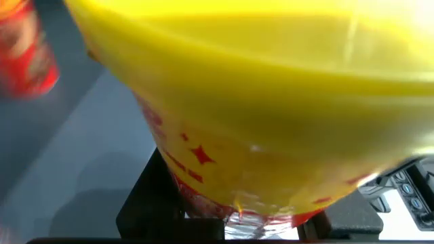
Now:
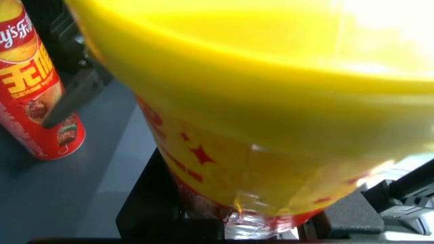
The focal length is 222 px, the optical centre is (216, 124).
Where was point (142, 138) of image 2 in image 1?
[112, 89]
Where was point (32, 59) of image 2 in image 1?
out of view
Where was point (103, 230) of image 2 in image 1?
[57, 158]
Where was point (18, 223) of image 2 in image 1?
out of view
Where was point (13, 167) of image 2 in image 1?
out of view
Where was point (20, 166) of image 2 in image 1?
out of view
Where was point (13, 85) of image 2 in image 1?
out of view
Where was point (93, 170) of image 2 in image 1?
[59, 109]
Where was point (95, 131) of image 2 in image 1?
[68, 77]
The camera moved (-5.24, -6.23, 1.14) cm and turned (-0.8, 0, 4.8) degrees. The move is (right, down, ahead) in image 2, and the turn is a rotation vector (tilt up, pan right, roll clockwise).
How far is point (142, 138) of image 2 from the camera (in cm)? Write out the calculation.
In image 1: (112, 89)
Lens distortion: small
Without the rotation = (112, 89) rotated by (0.8, 0, -4.8) degrees = (109, 95)
Parallax in y = 95 − 138 = -43 px
Pixels from centre = 95 − 124 = -29 px
Depth = (focal length × move down − pixels from centre × move ahead) ÷ parallax = (222 × (-6.23) − (-29) × 1.14) ÷ (-43) = (-1383.06 − (-33.06)) ÷ (-43) = -1350 ÷ (-43) = 31.4 cm
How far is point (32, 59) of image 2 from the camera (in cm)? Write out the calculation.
In image 1: out of view, so can't triangulate
Depth ≈ 20.1 cm
